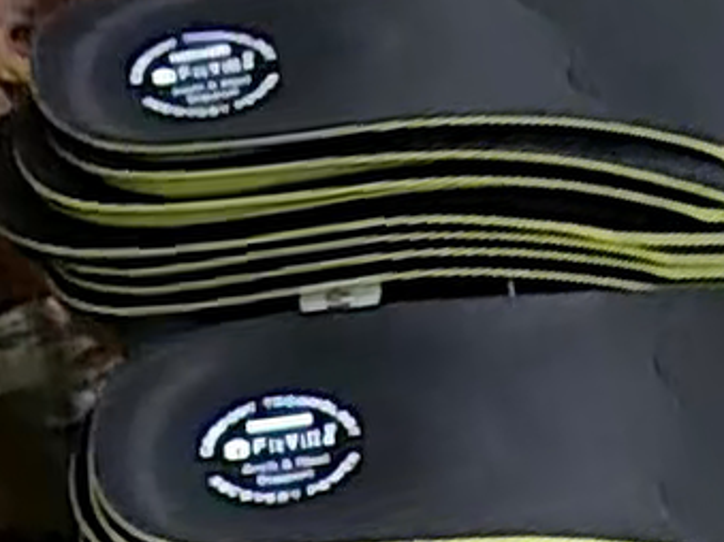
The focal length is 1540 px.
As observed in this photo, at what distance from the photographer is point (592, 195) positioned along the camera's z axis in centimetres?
45.3

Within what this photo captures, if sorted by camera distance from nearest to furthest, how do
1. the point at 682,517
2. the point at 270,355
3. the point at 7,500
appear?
the point at 682,517 < the point at 270,355 < the point at 7,500

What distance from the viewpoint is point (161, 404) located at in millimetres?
418

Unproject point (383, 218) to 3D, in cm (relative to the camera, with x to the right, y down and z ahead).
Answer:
(0.7, -1.5, 45.8)

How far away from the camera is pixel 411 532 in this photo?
38.6 centimetres

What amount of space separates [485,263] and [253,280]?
7.3 cm

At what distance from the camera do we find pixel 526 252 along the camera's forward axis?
0.472 meters

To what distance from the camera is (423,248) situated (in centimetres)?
47.4

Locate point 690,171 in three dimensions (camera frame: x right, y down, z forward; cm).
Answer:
(9.7, -2.9, 44.9)

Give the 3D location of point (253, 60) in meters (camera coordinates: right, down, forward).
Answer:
(-0.032, -0.062, 0.462)

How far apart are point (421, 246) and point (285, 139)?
64 millimetres

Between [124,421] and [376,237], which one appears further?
[376,237]

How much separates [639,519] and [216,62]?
18.3 centimetres

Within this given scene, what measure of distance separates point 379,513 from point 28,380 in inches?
45.70

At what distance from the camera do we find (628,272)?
47.5 cm

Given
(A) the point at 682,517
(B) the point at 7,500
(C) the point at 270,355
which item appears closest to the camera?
(A) the point at 682,517

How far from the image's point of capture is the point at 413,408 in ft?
1.346

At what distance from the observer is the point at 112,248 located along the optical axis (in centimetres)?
46.5

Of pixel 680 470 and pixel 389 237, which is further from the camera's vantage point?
pixel 389 237

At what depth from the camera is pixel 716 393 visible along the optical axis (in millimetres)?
414
